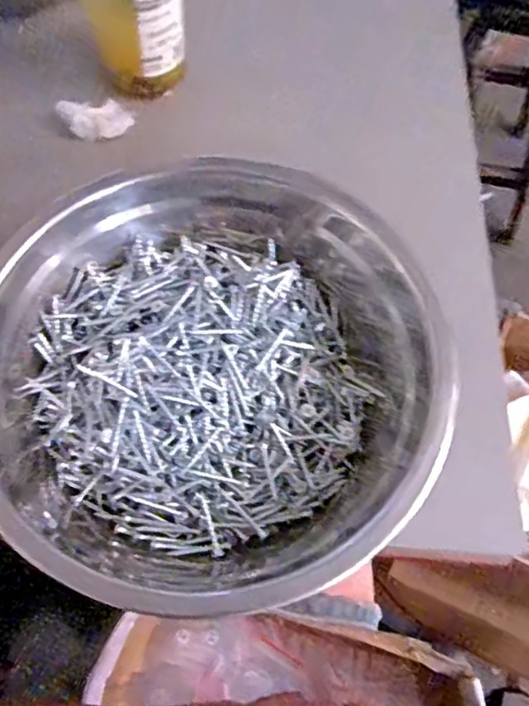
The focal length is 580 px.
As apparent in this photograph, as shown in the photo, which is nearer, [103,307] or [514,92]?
[103,307]

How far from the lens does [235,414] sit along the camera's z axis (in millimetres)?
319

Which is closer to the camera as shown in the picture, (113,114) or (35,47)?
(113,114)

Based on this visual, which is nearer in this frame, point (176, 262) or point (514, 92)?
point (176, 262)

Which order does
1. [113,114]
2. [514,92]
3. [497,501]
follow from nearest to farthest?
[113,114] → [497,501] → [514,92]

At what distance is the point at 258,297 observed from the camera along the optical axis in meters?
0.33

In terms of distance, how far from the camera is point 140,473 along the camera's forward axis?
296 mm

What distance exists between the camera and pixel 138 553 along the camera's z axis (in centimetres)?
29.0

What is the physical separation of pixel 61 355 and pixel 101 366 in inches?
1.34

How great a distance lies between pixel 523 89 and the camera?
1155 millimetres

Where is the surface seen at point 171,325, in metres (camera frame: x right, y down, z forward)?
(-0.055, -0.015, 0.329)

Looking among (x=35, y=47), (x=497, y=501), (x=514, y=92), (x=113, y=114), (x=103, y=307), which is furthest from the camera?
(x=514, y=92)

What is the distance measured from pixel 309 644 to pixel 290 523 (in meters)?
0.16

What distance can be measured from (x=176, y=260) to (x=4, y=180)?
0.970ft

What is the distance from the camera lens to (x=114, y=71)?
44.5 centimetres

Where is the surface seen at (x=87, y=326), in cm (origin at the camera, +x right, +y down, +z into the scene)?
(-10.6, -1.5, 33.4)

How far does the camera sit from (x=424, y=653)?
35.5cm

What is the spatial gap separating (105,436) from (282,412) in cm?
10.0

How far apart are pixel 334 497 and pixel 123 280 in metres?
0.17

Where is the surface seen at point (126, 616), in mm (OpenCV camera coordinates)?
(-95, 181, 374)

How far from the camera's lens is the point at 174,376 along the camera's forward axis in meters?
0.32

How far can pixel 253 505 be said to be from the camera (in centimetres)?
30.7

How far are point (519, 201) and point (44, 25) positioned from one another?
1.06 metres
